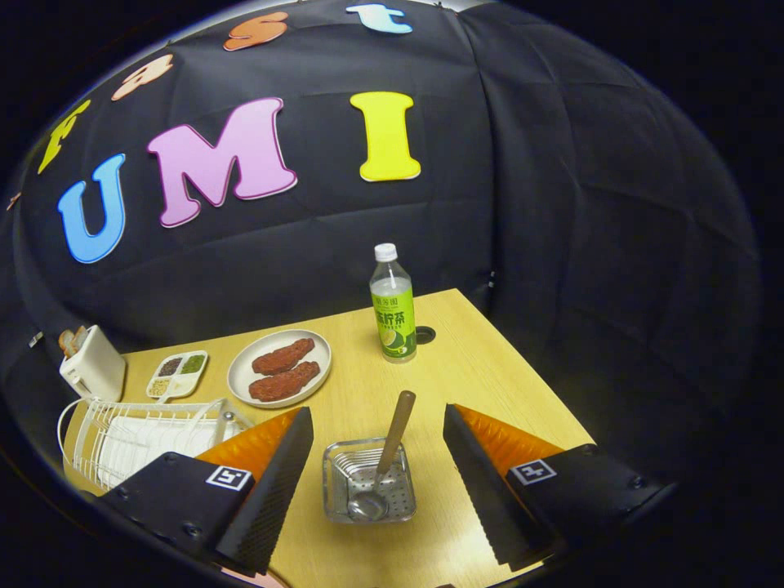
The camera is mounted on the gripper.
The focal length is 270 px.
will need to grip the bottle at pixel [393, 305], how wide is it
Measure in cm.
5.5 cm.

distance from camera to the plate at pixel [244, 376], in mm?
427 mm.

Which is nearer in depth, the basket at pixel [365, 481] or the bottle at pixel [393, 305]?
The basket.

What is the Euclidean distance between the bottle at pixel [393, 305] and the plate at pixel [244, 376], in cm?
30.8 cm.

